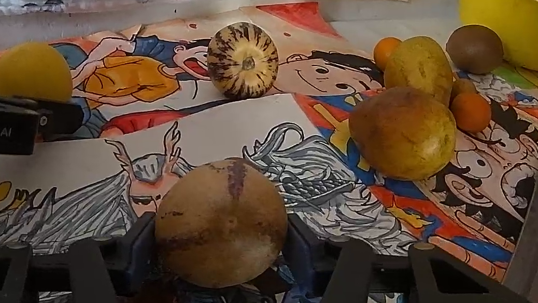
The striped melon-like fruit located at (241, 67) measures 1.9 inches across.
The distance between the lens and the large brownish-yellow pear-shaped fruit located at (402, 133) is 7.2 inches.
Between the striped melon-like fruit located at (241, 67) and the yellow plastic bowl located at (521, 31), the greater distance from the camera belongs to the yellow plastic bowl.
